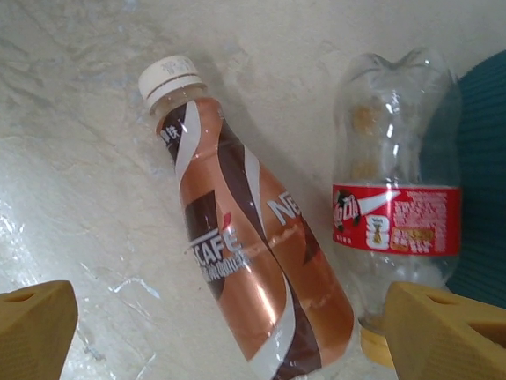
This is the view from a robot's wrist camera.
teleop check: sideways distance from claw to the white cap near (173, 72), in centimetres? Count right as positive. -3
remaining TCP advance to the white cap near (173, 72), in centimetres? 11
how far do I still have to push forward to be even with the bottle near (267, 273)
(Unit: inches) 2
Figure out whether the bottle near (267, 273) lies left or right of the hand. right
